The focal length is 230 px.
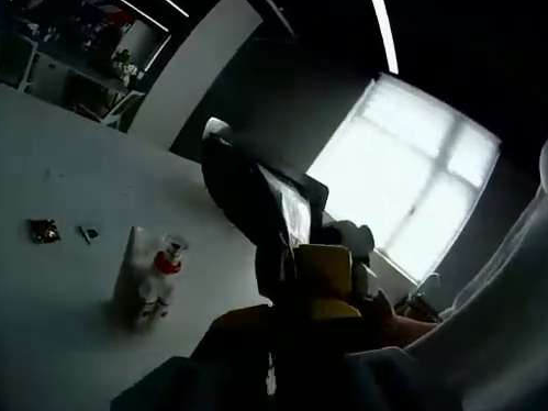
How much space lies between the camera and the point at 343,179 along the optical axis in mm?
2455

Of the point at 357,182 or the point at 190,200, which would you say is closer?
the point at 190,200

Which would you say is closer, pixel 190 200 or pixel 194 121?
pixel 190 200

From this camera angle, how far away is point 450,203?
6.009ft

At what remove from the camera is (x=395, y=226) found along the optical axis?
2.105 metres

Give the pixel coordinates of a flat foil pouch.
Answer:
[294, 211]

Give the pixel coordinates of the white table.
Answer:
[13, 169]

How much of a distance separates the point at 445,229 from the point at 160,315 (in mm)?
2406

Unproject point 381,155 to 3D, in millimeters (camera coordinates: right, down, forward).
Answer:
(1160, -528, 2275)

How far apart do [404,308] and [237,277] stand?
5.297ft

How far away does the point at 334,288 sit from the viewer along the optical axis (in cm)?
11.4

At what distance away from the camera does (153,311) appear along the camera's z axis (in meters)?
0.303

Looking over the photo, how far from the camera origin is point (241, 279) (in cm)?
65.5

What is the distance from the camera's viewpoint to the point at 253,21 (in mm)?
2433

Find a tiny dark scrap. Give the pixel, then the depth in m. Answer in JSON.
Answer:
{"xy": [87, 234], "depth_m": 0.378}

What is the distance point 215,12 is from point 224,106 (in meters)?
1.525

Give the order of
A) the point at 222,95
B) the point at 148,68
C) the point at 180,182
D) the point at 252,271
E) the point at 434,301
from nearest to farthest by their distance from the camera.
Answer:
the point at 252,271
the point at 180,182
the point at 434,301
the point at 148,68
the point at 222,95

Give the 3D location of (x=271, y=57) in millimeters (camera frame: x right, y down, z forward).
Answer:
(-51, -2323, 3143)

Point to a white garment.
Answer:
(541, 300)

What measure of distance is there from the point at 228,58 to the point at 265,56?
0.837m

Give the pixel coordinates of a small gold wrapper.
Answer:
[43,231]

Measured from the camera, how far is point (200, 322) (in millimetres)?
418
